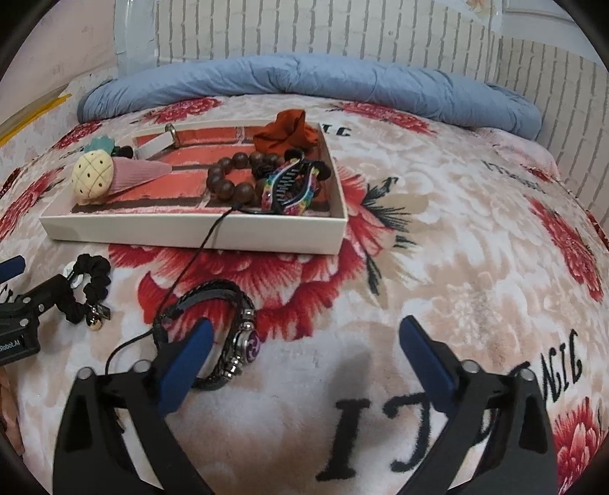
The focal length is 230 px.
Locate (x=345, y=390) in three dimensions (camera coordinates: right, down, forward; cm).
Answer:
(2.2, 7.7, 11.0)

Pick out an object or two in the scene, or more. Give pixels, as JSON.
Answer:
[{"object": "thin black cord", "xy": [212, 229]}, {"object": "braided leather bracelet", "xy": [228, 328]}]

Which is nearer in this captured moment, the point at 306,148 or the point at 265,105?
the point at 306,148

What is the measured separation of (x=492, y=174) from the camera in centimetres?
34.4

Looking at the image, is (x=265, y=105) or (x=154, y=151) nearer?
(x=154, y=151)

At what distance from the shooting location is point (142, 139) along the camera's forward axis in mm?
299

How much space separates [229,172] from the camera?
9.48 inches

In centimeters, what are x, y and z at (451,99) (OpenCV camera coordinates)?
(48.4, -49.5, 54.3)

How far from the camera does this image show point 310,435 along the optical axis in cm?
9.1

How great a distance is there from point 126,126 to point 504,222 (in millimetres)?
881

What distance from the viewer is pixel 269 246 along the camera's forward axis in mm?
165

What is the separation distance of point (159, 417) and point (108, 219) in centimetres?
16.4

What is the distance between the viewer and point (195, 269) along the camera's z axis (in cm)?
15.8

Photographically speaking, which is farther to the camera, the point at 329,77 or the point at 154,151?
the point at 329,77

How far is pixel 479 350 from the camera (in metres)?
0.120

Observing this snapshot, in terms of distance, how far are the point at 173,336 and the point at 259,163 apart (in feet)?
0.624

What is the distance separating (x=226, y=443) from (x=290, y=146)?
11.06 inches

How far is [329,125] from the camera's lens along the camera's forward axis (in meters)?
0.399
